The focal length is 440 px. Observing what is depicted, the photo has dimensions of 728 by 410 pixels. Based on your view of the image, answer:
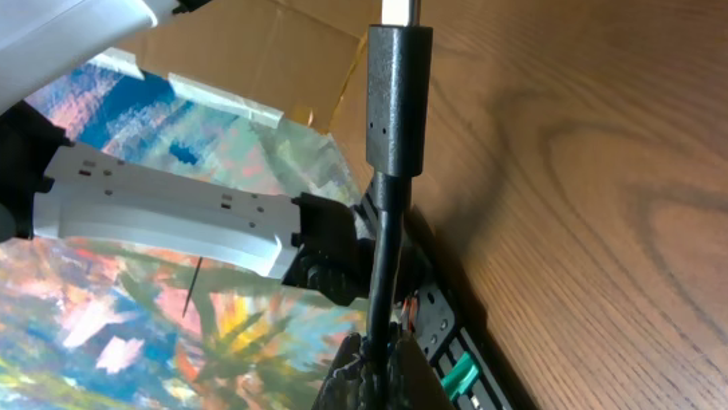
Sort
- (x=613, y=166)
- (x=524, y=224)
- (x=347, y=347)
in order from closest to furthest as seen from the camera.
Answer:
(x=347, y=347) → (x=613, y=166) → (x=524, y=224)

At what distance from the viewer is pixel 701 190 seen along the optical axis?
25.7cm

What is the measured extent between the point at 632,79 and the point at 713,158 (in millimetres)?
92

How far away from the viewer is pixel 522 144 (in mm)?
406

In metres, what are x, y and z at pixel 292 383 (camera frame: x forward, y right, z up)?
(1.356, -0.222, -0.560)

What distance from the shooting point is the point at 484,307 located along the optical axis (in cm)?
39.3

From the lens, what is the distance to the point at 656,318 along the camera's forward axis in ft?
0.858

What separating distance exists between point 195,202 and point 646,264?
0.327 metres

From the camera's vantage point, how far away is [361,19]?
2.882 ft

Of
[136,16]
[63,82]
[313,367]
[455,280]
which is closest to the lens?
[136,16]

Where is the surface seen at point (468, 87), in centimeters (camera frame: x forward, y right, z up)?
(50.9, 12.3, 13.7)

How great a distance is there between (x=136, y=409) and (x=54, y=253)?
0.554 meters

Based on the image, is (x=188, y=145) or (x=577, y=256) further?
(x=188, y=145)

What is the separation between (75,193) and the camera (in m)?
0.303

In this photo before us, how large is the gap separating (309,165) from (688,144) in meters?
0.809

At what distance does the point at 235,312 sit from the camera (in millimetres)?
1180

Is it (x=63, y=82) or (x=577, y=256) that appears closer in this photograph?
(x=577, y=256)

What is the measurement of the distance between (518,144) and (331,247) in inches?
7.87

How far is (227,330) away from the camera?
1.193m

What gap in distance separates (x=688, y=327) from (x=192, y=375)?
4.187ft

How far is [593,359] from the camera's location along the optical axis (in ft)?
0.951

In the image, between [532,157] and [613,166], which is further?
[532,157]

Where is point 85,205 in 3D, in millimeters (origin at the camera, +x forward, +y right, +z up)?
(307, -197, 0)
